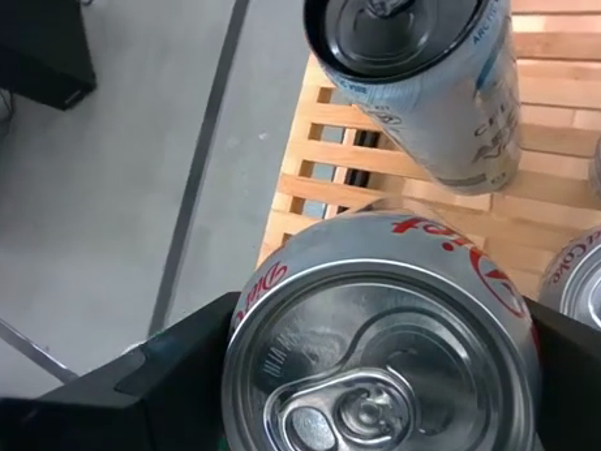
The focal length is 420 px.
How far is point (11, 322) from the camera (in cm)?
207.2
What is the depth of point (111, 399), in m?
0.056
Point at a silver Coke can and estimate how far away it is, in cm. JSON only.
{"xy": [381, 366], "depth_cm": 7.8}
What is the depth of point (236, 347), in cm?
8.2
